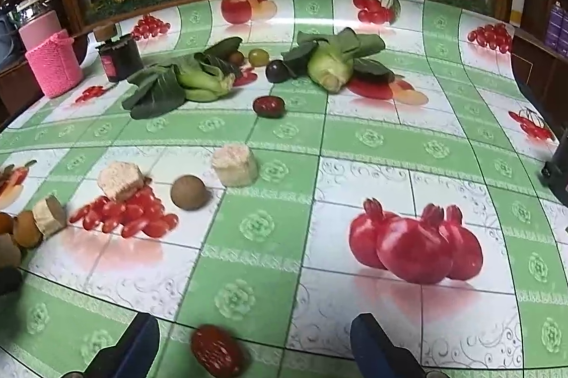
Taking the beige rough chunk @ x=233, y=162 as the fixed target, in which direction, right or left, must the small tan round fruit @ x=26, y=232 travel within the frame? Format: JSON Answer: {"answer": "right"}
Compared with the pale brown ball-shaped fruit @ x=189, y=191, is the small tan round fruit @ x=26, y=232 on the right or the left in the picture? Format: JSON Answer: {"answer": "left"}
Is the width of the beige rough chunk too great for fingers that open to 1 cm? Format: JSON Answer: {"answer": true}
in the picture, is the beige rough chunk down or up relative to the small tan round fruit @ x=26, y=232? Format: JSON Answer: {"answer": "up"}
